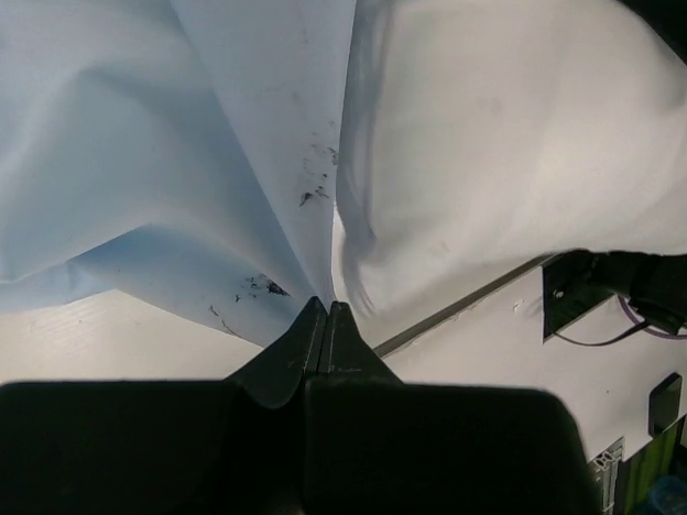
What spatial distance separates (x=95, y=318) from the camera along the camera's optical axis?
1.035 ft

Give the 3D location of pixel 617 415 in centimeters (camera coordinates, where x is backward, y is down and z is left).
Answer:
(-76.1, 28.2, -48.8)

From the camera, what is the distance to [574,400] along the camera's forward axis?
67.0 cm

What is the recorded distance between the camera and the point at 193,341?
1.170 feet

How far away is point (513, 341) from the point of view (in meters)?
0.541

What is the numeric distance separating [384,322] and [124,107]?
11.58 inches

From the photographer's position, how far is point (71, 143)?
28.9cm

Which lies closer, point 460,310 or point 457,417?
point 457,417

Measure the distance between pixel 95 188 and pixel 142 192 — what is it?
31mm

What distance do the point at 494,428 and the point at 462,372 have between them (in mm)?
521

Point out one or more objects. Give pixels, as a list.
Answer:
- thin light blue fabric pillowcase [157,137]

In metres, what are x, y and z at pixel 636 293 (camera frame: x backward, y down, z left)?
(-0.485, 0.041, -0.332)

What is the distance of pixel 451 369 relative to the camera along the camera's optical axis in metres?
0.507

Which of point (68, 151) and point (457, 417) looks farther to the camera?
point (68, 151)

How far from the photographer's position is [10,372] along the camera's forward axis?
0.303 m

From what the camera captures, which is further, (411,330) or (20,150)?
(411,330)

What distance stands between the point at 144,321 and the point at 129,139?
13.6cm

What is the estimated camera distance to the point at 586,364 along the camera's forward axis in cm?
64.3
